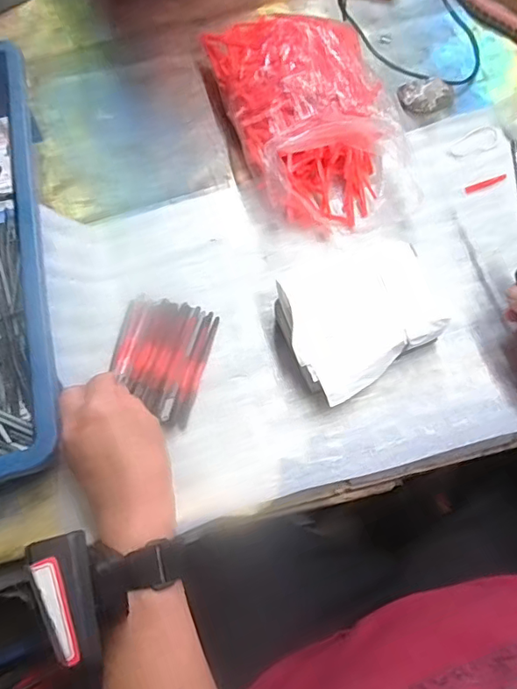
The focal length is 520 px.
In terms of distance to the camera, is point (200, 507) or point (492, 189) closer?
point (200, 507)

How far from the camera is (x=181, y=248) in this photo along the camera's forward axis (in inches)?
19.87

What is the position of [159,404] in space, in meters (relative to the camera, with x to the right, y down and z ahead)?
(-0.080, 0.049, 0.419)

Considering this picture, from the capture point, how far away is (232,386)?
1.445ft

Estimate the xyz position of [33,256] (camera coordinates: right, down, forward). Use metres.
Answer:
(-0.182, -0.071, 0.421)

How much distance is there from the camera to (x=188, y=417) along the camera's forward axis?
1.409 ft

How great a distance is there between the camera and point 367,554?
1.789 feet

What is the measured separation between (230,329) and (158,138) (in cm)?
24.5

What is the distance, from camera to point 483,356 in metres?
0.442

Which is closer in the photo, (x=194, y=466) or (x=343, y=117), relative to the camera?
(x=194, y=466)

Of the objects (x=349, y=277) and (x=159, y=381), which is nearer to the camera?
(x=159, y=381)

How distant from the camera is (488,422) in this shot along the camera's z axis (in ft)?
1.340

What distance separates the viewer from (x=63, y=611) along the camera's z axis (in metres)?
0.274

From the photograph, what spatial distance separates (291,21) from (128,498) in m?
0.476

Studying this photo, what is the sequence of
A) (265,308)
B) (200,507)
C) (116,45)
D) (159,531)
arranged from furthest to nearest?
1. (116,45)
2. (265,308)
3. (200,507)
4. (159,531)

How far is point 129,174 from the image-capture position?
0.545 metres

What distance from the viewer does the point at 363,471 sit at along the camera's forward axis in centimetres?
39.9

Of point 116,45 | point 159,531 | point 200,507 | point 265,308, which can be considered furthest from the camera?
point 116,45

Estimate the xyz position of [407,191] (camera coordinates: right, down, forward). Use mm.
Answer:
(143, -148, 503)

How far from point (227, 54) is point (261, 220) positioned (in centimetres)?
18.3

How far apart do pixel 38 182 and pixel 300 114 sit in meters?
0.277

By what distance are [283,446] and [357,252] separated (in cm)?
20.2

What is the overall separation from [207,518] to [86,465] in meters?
0.105
